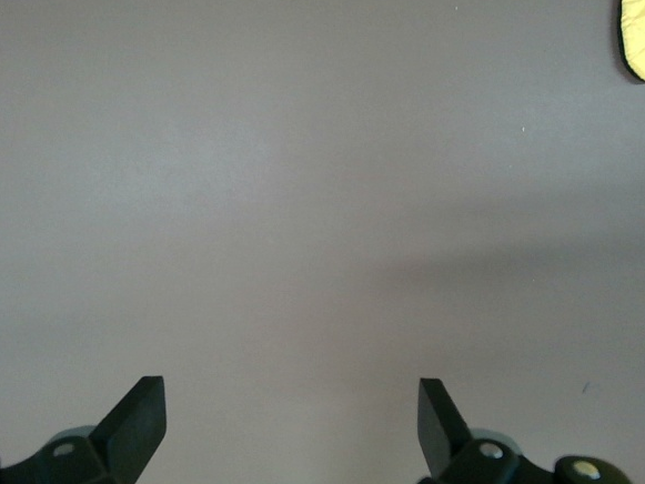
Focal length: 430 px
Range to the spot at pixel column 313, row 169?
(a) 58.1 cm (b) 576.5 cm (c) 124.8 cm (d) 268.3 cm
(a) 58.1 cm

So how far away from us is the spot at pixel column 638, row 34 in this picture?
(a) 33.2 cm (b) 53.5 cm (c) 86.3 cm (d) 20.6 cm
(b) 53.5 cm

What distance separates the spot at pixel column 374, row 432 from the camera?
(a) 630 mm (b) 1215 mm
(a) 630 mm

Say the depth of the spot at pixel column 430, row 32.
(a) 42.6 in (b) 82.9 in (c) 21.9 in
(c) 21.9 in

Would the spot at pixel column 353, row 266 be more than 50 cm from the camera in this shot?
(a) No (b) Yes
(b) Yes

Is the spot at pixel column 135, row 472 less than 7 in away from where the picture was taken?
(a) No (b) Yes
(b) Yes

